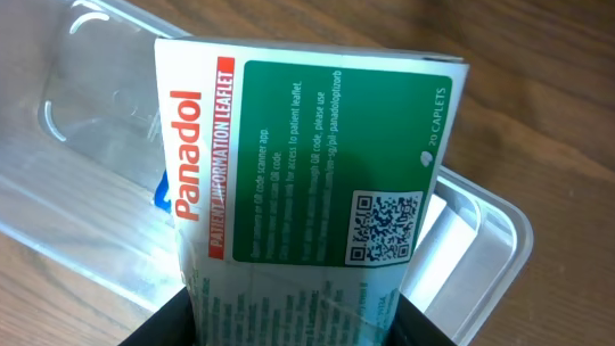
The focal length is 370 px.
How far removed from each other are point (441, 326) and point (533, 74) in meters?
0.193

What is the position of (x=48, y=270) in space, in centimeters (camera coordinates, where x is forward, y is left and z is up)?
(30.0, 22.0, -8.3)

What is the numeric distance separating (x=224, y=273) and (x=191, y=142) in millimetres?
26

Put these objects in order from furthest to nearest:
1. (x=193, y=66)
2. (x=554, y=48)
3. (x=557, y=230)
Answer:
1. (x=557, y=230)
2. (x=554, y=48)
3. (x=193, y=66)

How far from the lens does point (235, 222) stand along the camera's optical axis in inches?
2.71

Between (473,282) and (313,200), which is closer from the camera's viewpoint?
(313,200)

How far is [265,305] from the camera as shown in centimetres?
7.3

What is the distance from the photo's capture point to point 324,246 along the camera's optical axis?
70 mm

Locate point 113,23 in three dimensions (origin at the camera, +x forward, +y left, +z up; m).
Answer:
(0.256, 0.139, 0.107)

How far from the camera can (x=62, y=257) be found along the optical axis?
29.7cm

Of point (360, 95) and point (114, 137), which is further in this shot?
point (114, 137)

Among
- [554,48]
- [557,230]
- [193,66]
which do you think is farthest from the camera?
[557,230]

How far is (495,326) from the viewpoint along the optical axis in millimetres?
286

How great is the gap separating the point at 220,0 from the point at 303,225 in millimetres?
228

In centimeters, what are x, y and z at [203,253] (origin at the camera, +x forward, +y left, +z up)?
(7.1, 2.0, -1.6)

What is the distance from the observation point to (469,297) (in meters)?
0.283

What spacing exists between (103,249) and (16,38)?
0.174m

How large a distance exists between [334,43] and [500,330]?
0.247m

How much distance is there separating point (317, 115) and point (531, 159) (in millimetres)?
247

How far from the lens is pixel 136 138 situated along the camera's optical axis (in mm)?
272

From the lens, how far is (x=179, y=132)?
65mm

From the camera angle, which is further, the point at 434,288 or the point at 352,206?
the point at 434,288

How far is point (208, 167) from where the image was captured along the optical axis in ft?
0.217
